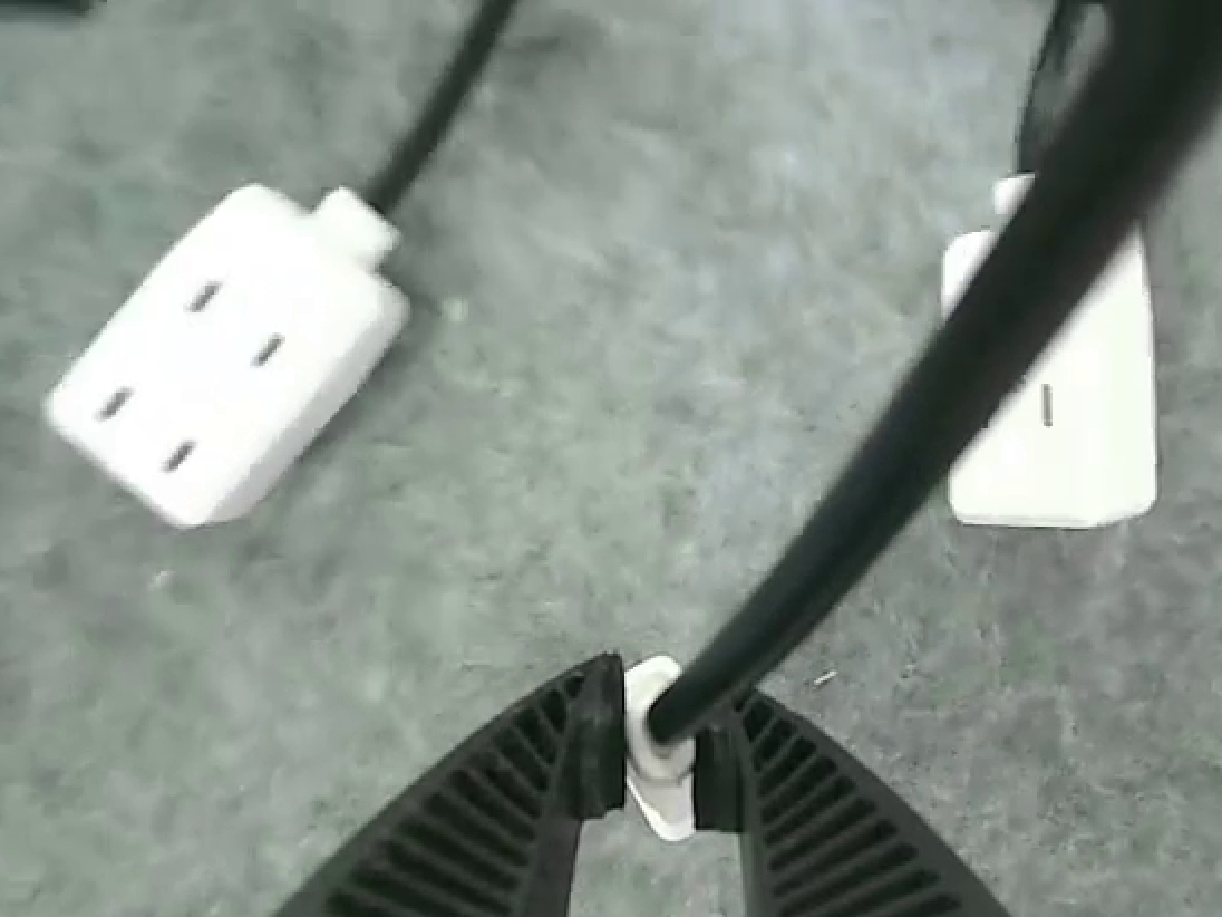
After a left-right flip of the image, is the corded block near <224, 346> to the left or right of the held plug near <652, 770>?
right
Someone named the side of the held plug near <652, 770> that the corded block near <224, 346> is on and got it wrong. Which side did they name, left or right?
right
